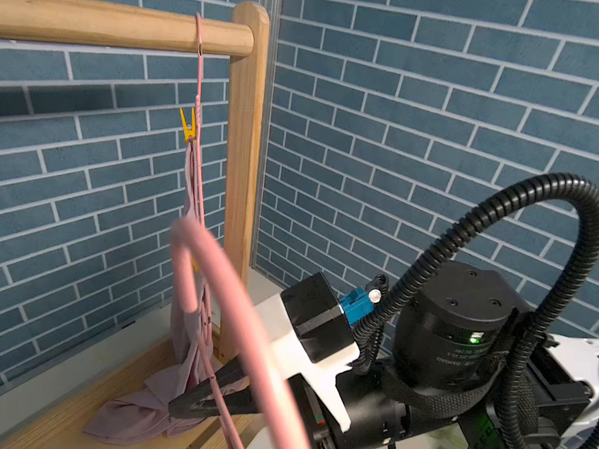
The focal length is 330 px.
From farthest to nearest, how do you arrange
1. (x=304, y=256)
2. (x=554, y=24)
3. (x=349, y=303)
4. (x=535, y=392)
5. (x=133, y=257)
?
(x=304, y=256)
(x=133, y=257)
(x=554, y=24)
(x=535, y=392)
(x=349, y=303)

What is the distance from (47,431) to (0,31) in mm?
532

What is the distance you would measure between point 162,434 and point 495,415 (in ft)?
1.737

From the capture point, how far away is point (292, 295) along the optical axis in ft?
0.584

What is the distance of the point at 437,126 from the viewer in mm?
652

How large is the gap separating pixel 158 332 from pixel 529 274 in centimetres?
76.2

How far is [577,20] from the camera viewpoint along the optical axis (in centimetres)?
51.0

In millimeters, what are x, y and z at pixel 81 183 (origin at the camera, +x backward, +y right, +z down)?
(-580, -376, -63)

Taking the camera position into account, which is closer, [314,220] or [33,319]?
[33,319]

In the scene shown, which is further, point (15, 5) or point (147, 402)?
point (147, 402)

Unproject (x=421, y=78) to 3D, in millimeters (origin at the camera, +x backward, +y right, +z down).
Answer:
(-648, 220, -242)

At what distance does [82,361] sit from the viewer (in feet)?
2.051

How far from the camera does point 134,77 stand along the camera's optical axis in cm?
59.3

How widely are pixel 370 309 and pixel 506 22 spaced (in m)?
0.572

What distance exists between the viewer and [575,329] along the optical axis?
0.597 metres

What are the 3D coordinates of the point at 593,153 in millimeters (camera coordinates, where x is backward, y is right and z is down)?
(-529, 443, -96)

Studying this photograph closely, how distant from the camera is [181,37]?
332mm

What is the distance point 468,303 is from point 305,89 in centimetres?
69.5

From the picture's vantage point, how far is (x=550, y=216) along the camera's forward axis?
0.581 metres

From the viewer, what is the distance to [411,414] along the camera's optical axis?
0.672 feet

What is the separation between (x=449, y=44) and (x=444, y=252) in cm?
57.2

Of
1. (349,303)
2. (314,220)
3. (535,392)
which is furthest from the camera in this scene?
(314,220)

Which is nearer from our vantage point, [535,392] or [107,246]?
[535,392]
